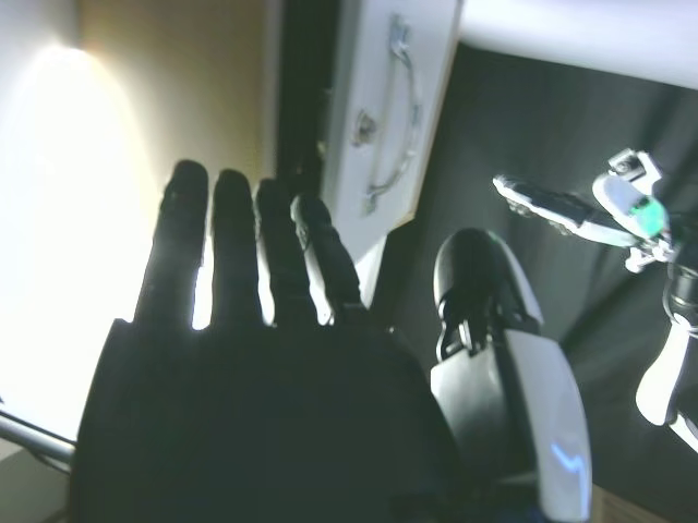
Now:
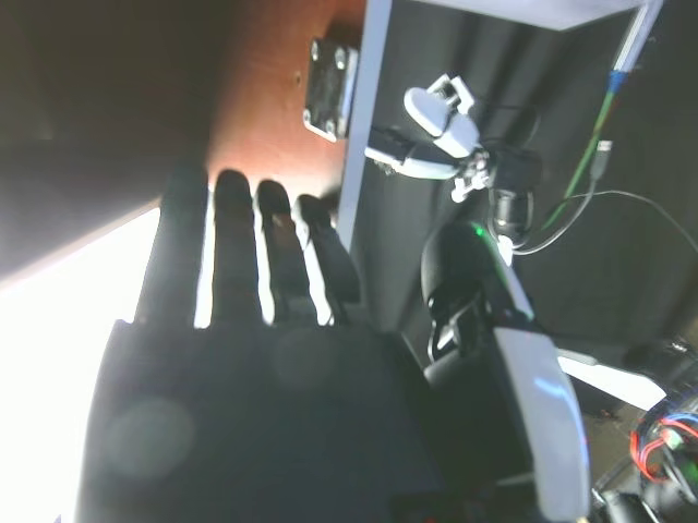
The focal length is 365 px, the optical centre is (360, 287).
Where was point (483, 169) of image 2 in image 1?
[666, 242]
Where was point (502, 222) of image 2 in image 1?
[680, 301]
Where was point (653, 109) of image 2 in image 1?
out of view
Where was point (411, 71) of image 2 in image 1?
[595, 140]
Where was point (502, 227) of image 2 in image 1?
[680, 305]
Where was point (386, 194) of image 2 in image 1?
[543, 253]
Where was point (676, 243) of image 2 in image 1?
out of view
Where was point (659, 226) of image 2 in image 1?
out of view
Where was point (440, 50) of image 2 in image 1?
[631, 123]
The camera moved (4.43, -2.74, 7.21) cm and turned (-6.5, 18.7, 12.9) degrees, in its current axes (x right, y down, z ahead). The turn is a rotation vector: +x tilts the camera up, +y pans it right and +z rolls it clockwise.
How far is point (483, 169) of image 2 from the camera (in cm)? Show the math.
Match in image 1: (666, 242)
Lens distortion: too large to triangulate
Estimated depth ≈ 48.7 cm
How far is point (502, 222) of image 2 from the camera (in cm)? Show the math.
Match in image 1: (680, 301)
Lens distortion: too large to triangulate
Estimated depth ≈ 56.1 cm
